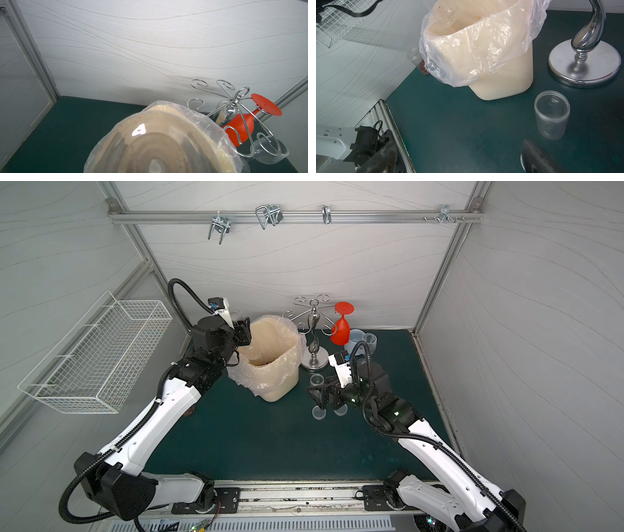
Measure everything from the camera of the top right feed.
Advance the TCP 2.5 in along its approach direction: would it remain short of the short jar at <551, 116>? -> Yes.
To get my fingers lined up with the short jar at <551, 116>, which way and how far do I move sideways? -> 0.169 m right or so.
